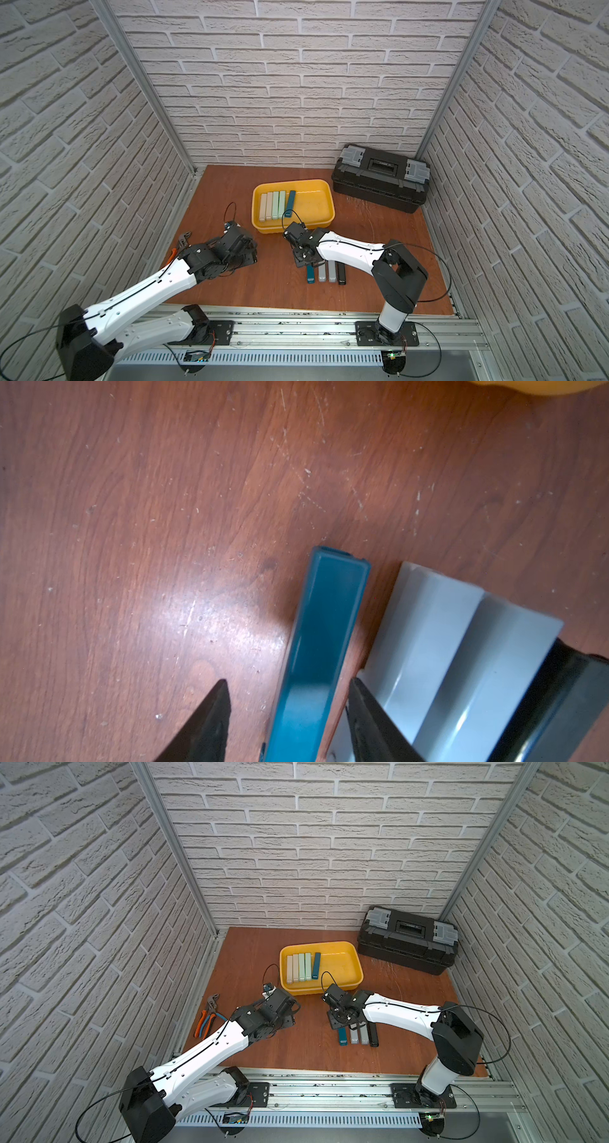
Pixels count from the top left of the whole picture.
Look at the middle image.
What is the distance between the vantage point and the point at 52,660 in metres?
0.134

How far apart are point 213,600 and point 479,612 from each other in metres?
0.145

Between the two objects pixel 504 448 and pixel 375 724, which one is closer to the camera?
pixel 375 724

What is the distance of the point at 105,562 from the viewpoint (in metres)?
0.127

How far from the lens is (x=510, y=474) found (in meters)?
0.133

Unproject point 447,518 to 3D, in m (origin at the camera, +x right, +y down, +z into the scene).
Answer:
(0.083, -0.029, 0.135)

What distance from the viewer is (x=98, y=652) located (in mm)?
136

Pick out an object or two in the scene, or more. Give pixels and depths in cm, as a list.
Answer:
- teal bar [313, 646]: 11.0 cm

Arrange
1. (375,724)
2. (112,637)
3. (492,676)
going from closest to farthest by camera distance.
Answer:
(375,724), (492,676), (112,637)

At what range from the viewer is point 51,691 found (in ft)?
0.452

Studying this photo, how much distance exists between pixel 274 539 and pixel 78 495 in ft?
0.373

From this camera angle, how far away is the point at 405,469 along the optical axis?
129 mm

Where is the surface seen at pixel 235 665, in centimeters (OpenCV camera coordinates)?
(-4.5, 5.6, 14.3)

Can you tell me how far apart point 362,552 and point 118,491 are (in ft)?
0.475

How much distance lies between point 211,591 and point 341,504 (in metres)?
0.091

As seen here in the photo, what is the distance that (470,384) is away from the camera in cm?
12.4

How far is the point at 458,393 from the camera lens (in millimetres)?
124

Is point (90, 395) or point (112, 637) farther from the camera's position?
point (112, 637)
